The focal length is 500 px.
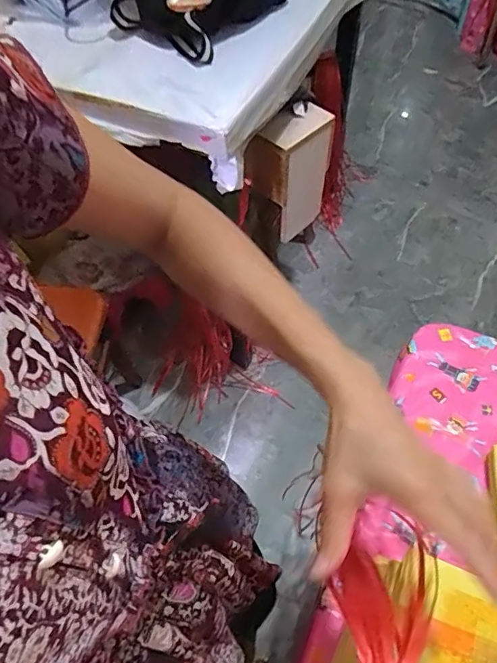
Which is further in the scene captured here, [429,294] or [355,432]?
[429,294]

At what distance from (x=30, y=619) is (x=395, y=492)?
204 millimetres

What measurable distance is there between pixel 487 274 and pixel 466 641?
5.148 ft

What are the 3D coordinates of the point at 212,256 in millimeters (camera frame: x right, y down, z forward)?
(-24, -55, 393)

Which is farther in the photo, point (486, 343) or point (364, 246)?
point (364, 246)

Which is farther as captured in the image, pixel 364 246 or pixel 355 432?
pixel 364 246

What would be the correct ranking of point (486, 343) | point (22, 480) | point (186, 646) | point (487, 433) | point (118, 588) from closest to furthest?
point (22, 480), point (118, 588), point (186, 646), point (487, 433), point (486, 343)

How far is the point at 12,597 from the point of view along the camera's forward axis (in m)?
0.218

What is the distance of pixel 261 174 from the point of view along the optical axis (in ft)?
4.211

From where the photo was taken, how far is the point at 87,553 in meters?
0.261

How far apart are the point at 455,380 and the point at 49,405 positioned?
0.589 metres

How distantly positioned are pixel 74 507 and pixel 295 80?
133.5 cm

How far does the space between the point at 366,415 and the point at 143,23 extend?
104.7cm

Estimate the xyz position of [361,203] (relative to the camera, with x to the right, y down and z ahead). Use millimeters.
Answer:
(456, -499, 1975)

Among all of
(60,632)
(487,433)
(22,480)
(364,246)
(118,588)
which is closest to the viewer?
(22,480)

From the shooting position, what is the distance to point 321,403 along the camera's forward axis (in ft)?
4.765

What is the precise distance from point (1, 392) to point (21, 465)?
31mm

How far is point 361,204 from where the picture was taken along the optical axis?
6.477ft

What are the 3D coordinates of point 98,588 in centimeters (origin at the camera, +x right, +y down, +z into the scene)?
(-7.8, 13.8, 27.4)

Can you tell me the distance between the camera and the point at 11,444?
0.218 m

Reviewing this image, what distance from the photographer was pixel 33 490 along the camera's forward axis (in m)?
0.221

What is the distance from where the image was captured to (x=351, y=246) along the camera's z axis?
194.4 cm

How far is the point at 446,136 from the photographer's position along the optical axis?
217.7 centimetres
